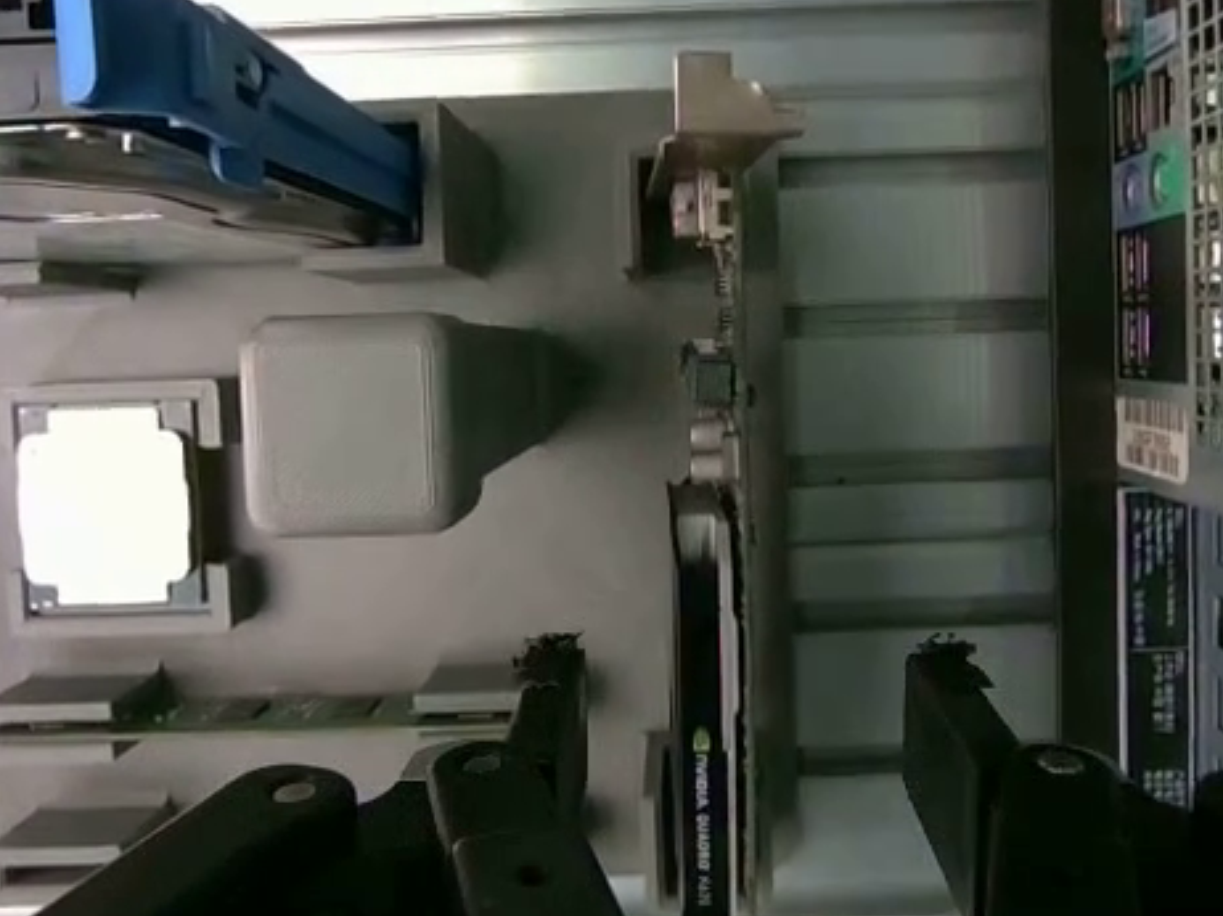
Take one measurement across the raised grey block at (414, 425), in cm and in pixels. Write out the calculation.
Actual size ≈ 2.8 cm
Endpoints: (414, 313), (414, 533)
Apparent size = 533 - 313 = 220 px
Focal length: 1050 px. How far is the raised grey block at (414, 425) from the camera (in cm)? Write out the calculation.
Depth = focal length × actual size / apparent size = 1050 × 2.8 / 220 = 13.4 cm
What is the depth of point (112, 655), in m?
0.27
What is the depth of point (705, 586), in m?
0.20
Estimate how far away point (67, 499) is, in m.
0.26
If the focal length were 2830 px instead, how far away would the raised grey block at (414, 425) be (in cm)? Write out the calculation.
Depth = focal length × actual size / apparent size = 2830 × 2.8 / 220 = 36.0 cm
